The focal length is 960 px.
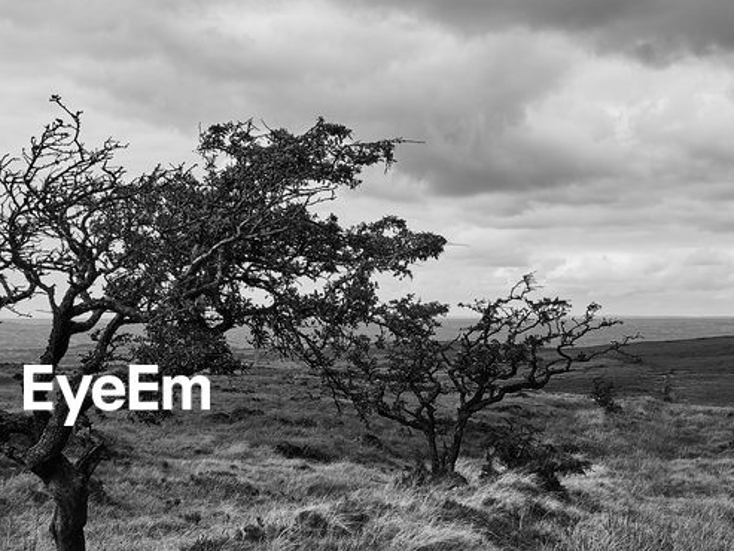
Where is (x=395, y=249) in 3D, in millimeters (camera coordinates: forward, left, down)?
(9100, -233, -215)

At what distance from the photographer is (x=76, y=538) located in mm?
8714

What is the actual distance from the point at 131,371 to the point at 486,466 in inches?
678

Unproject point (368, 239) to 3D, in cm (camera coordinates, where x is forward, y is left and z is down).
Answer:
(920, 2, -32)

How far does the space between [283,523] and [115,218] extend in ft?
18.2

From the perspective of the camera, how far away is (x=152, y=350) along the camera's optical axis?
29.2ft

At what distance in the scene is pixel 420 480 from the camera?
23315 millimetres

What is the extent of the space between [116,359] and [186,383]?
0.89 meters

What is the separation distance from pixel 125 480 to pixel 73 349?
45.8 feet

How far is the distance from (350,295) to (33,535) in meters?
10.6

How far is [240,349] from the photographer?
37.1ft

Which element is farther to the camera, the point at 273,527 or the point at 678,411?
the point at 678,411

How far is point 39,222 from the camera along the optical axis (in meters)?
9.30

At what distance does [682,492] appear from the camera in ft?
106

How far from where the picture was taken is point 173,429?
3737cm

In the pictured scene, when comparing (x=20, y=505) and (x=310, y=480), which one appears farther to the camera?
(x=310, y=480)

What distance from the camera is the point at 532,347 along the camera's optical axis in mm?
25517

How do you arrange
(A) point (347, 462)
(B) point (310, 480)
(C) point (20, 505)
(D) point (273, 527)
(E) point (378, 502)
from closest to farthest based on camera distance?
(D) point (273, 527) → (E) point (378, 502) → (C) point (20, 505) → (B) point (310, 480) → (A) point (347, 462)

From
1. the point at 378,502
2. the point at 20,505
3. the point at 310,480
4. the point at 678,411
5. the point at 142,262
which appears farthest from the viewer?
the point at 678,411

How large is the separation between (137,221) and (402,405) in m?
14.6

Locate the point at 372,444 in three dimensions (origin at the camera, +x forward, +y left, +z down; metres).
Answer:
(39.57, -0.17, 7.09)

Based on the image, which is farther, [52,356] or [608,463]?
[608,463]

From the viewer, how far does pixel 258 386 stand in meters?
52.9
